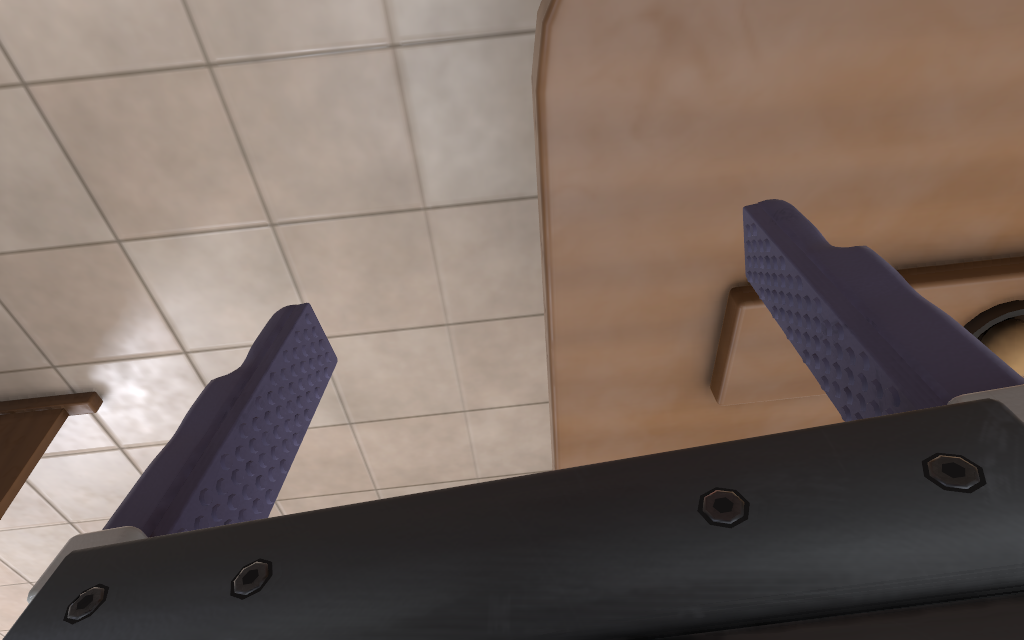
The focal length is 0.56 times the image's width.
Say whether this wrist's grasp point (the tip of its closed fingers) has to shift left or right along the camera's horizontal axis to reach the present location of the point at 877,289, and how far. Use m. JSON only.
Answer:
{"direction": "right", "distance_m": 0.059}

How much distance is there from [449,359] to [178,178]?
0.67m

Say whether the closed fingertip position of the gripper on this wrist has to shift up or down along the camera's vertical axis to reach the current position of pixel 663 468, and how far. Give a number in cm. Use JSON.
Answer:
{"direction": "down", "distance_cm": 2.4}

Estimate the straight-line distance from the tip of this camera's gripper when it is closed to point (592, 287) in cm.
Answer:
20.1

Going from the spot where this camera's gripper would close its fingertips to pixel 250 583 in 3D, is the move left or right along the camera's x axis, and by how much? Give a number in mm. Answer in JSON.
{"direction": "left", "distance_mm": 31}

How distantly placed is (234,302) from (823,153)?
3.997ft

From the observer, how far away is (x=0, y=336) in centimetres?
127.0

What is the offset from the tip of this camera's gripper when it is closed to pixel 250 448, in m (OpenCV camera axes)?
(-0.055, 0.034, -0.035)

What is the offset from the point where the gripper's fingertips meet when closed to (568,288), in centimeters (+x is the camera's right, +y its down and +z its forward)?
(3.0, -1.1, 19.4)

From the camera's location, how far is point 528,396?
59.72 inches

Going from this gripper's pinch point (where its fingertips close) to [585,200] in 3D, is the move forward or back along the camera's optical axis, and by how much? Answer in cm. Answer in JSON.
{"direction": "forward", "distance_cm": 15.8}

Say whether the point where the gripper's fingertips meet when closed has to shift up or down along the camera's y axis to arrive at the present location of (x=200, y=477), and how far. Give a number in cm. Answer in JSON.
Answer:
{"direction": "down", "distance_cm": 3.6}

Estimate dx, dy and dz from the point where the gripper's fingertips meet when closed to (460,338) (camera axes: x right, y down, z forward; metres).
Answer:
(-0.123, 0.051, 1.219)

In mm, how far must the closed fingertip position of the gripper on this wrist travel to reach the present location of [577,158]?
162

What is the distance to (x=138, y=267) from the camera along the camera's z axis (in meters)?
1.19

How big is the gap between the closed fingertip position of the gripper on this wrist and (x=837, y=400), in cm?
7.6

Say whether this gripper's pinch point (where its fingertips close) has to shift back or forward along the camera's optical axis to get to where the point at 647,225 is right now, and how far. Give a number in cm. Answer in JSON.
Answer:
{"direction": "forward", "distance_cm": 17.0}

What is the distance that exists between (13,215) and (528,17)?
39.73 inches

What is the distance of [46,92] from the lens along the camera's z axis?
37.85 inches

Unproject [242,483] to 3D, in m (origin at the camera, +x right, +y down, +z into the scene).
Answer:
(-0.052, 0.032, 0.113)
